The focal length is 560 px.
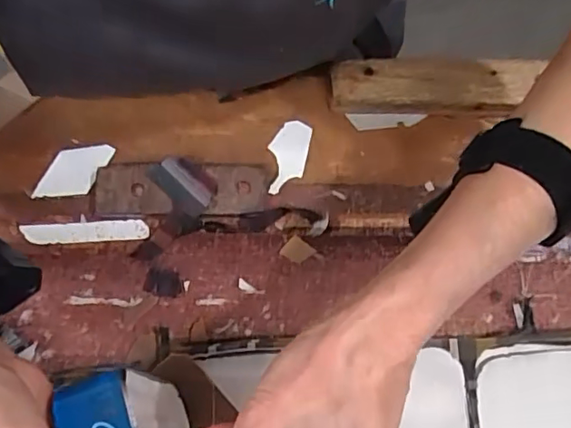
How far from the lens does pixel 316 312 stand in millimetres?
393

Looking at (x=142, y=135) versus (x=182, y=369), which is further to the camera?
(x=142, y=135)

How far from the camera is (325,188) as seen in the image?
43.7cm

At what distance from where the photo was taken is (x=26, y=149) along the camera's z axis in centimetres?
44.3

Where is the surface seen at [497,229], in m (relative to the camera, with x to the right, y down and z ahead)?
(0.091, 0.007, 0.240)

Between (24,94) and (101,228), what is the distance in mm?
1293

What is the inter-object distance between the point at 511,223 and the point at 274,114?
25.0cm

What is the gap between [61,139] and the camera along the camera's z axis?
0.445 meters

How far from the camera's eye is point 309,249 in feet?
1.316

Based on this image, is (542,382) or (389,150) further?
(389,150)

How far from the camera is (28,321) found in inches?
15.44

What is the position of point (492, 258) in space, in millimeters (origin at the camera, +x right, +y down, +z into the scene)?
(88, 19, 239)

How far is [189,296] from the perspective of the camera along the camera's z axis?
396 mm

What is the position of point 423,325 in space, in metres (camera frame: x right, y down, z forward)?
(0.058, 0.047, 0.236)

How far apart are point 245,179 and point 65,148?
146mm

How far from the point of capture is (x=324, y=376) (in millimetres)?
225

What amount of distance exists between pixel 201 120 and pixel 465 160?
0.235 meters

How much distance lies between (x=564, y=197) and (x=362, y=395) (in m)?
0.126

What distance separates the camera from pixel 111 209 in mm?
419

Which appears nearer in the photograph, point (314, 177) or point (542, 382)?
point (542, 382)

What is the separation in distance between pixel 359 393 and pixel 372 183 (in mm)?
242
